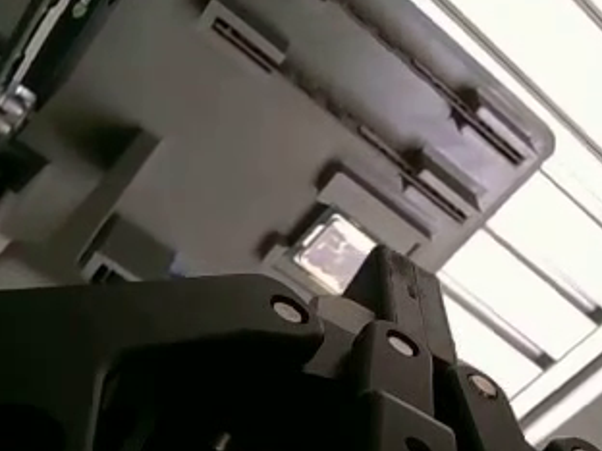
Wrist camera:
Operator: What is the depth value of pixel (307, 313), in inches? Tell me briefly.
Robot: Along the camera's viewing axis, pixel (307, 313) is 4.6 inches out.
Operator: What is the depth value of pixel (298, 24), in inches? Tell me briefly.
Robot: Along the camera's viewing axis, pixel (298, 24) is 13.0 inches out.
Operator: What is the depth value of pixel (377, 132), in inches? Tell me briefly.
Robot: Along the camera's viewing axis, pixel (377, 132) is 13.7 inches out.
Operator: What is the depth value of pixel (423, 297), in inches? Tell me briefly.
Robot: Along the camera's viewing axis, pixel (423, 297) is 5.8 inches out.
